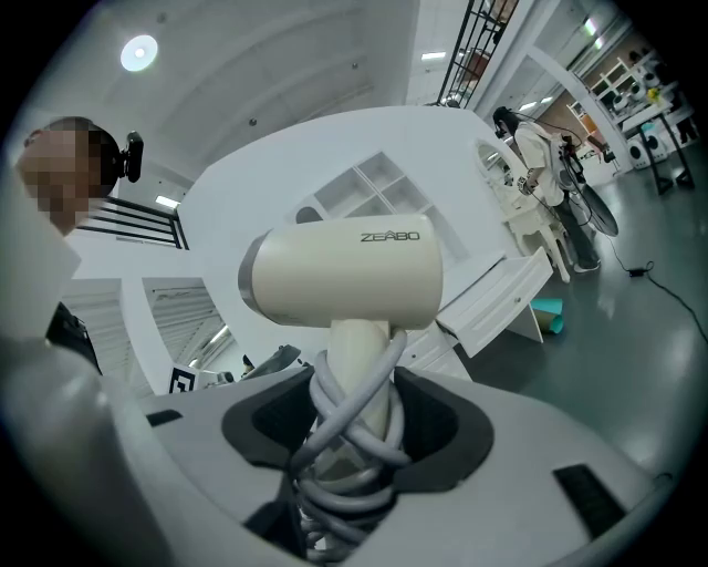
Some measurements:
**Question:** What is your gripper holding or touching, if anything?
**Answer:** A cream hair dryer, by its cord-wrapped handle.

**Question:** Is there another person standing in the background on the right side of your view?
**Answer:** Yes, there is.

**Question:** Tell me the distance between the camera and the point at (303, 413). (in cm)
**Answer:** 8.0

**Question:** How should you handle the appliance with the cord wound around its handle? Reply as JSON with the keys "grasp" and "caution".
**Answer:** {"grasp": "Hold it firmly around the handle, over the wound cord", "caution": "Keep the cord from unwinding or snagging, and avoid dropping it"}

